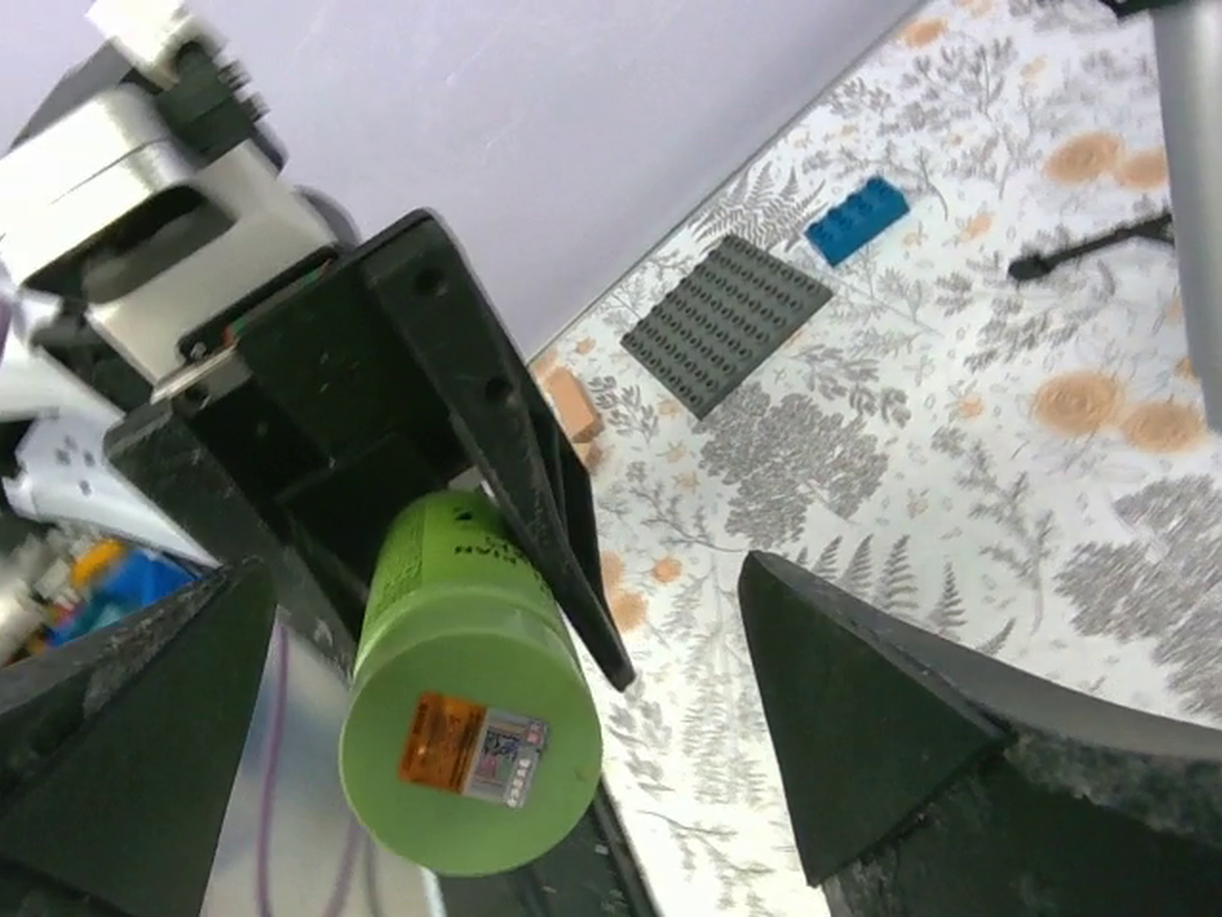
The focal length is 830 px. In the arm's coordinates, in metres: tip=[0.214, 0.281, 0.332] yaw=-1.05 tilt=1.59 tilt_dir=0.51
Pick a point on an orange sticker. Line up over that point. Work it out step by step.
Orange sticker: pixel (449, 721)
Spot straight below the gripper: (1044, 910)
Error right in the picture: about -0.022 m
Error up in the picture: about -0.020 m (measured parallel to the ground, though from here the point appears above the landing spot)
Picture right, in the arm's axes = (cos(yaw), sin(yaw)) = (cos(-1.05), sin(-1.05)) = (0.498, -0.867)
Picture up, in the arm's axes = (-sin(yaw), cos(yaw)) = (0.867, 0.498)
Move = error right * picture right + error up * picture up = -0.022 * (0.498, -0.867) + (-0.020) * (0.867, 0.498) = (-0.028, 0.009) m
Target = tip + move = (0.214, 0.281) + (-0.028, 0.009) = (0.186, 0.290) m
Length of the move = sqrt((-0.028)^2 + 0.009^2) = 0.029 m
Lined up to begin with (within 0.02 m)? 0.029 >= 0.02, so no
